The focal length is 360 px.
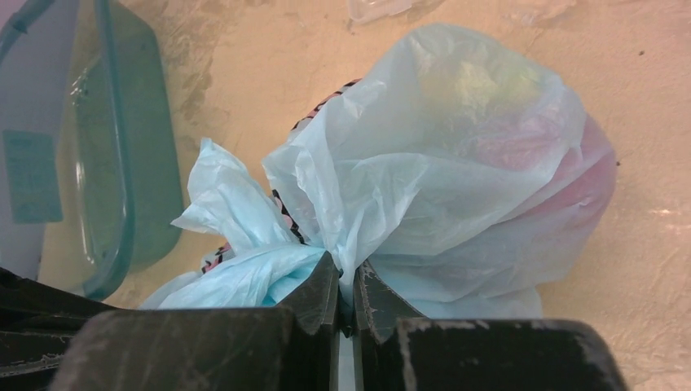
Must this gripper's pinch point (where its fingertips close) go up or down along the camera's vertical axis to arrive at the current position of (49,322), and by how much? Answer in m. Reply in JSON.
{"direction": "down", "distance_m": 0.021}

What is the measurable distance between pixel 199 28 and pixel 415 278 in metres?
0.394

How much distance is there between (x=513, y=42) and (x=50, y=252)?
63.1cm

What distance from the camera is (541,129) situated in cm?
14.9

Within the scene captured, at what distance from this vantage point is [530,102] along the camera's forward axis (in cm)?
15.1

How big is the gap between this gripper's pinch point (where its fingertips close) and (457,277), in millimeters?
52

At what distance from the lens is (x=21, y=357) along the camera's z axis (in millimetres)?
121

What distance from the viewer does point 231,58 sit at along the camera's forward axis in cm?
37.4

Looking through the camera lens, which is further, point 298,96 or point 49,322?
point 298,96

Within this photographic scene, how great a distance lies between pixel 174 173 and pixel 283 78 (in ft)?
0.520

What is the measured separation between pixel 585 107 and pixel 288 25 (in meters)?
0.266

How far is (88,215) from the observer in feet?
1.534

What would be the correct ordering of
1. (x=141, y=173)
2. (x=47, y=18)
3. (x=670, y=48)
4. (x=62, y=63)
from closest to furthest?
1. (x=670, y=48)
2. (x=141, y=173)
3. (x=47, y=18)
4. (x=62, y=63)

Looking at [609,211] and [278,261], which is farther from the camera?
[609,211]

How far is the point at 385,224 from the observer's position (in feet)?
0.435

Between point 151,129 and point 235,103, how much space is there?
9.0cm

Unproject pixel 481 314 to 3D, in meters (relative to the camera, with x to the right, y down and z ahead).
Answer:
(0.062, 0.054, 0.168)

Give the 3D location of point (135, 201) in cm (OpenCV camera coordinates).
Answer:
(-18.9, 0.1, 30.7)

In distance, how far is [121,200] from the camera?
0.980ft

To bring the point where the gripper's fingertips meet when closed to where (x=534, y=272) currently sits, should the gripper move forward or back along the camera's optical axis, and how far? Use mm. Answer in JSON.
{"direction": "forward", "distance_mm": 26}

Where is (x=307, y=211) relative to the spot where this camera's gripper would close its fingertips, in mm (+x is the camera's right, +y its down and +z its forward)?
(-17, -21, 3)

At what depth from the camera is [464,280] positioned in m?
0.162

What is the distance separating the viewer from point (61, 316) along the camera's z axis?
0.138 meters

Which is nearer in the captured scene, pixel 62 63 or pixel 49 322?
pixel 49 322

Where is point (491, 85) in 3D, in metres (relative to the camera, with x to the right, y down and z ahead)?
(0.061, -0.050, 0.154)

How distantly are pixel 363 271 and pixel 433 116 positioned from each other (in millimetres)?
79

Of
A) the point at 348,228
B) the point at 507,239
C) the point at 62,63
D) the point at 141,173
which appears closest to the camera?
the point at 348,228
